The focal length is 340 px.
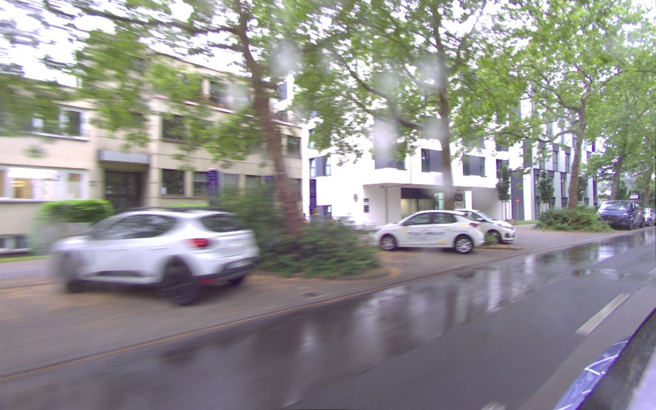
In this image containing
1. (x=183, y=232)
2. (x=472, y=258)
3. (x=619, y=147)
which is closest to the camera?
(x=183, y=232)

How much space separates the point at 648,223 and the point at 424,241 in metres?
24.3

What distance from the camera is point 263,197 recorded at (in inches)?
393

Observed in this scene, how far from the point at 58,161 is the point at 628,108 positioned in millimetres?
37366

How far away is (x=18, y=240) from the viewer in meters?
14.4

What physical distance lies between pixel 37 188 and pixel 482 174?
3676 centimetres

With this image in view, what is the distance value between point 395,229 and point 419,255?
57.4 inches

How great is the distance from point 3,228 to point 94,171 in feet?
13.0

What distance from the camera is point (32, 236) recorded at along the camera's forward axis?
40.4 feet

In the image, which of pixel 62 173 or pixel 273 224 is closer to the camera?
pixel 273 224

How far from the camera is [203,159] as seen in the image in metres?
18.9

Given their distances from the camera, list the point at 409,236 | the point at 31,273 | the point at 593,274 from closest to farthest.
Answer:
the point at 593,274, the point at 31,273, the point at 409,236

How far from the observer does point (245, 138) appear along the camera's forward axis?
13176 millimetres

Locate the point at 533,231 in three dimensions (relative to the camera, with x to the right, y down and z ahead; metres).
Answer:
(13.06, 1.80, 21.14)

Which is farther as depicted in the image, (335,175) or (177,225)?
(335,175)

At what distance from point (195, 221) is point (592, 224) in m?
25.2

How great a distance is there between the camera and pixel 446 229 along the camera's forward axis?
11614 mm

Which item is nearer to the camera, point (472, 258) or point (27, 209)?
point (472, 258)

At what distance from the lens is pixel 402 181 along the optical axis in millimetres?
29562

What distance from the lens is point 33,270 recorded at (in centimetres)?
859

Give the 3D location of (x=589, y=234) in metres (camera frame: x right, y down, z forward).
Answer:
(14.87, 1.78, 18.94)

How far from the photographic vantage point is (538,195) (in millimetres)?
43472

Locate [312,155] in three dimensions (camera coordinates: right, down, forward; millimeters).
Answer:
(-1194, -4619, 35838)
